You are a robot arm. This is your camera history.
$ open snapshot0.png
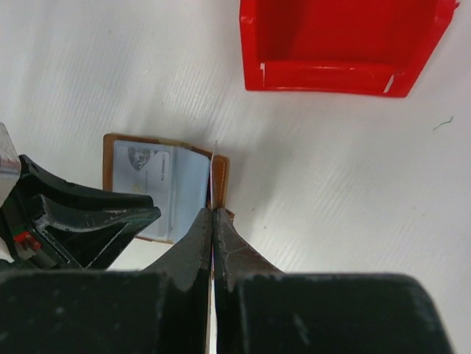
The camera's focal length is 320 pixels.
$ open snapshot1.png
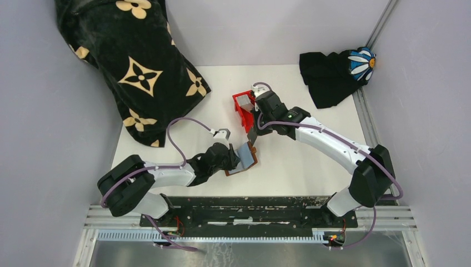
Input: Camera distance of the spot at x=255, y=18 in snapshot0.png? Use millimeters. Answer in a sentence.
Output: The estimated depth of the spot at x=255, y=18 in snapshot0.png from the camera is 204 mm.
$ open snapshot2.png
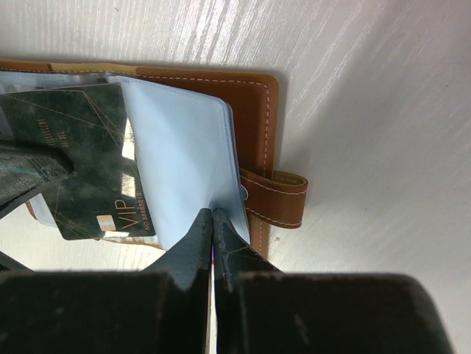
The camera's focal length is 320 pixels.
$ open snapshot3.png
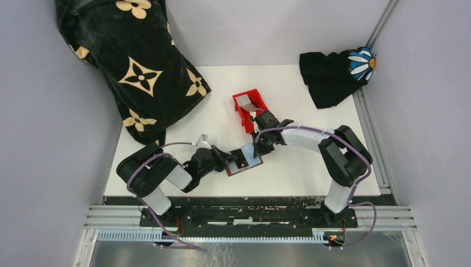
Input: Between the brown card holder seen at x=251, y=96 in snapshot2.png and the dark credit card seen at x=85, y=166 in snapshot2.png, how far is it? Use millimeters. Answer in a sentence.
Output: A straight line from the dark credit card seen at x=85, y=166 in snapshot2.png to the brown card holder seen at x=251, y=96 in snapshot2.png would be 87 mm long.
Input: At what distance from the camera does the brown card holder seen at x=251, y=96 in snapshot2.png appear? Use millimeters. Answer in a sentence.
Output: The image puts the brown card holder seen at x=251, y=96 in snapshot2.png at a depth of 121 mm.
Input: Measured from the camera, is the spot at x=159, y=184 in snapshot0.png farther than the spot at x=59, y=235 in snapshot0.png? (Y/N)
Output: Y
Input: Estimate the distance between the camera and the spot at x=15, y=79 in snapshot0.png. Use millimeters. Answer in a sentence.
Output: The camera is separated from the spot at x=15, y=79 in snapshot0.png by 316 mm.
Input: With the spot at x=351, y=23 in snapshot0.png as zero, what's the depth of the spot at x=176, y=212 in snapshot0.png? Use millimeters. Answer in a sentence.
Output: The depth offset of the spot at x=176, y=212 in snapshot0.png relative to the spot at x=351, y=23 in snapshot0.png is 49 mm.
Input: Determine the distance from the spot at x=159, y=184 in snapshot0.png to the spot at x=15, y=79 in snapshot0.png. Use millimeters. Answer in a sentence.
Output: A string stretched from the spot at x=159, y=184 in snapshot0.png to the spot at x=15, y=79 in snapshot0.png would measure 191 mm.
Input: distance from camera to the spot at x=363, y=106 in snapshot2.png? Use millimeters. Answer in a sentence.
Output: The distance between the camera and the spot at x=363, y=106 in snapshot2.png comes out to 113 mm.
